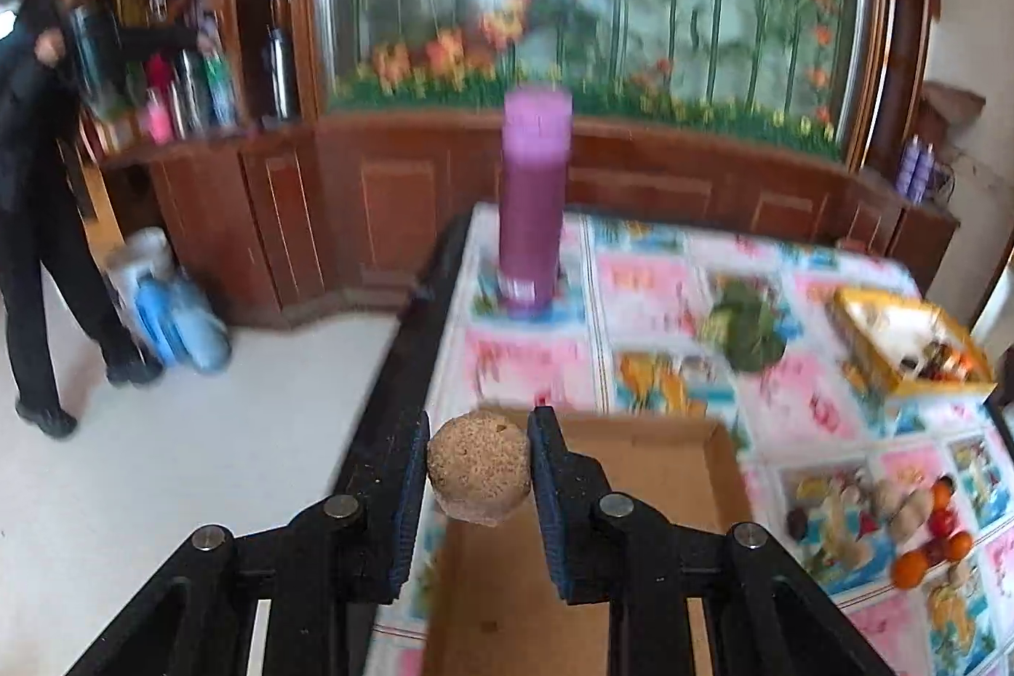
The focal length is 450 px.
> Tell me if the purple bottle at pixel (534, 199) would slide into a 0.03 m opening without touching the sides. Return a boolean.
False
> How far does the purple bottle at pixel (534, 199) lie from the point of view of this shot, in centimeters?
~40.1 cm
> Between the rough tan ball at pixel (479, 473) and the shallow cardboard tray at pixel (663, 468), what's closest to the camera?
The rough tan ball
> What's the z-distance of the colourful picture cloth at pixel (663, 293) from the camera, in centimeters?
~50.2 cm
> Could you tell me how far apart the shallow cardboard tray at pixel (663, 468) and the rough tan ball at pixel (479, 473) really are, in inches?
~10.8 in
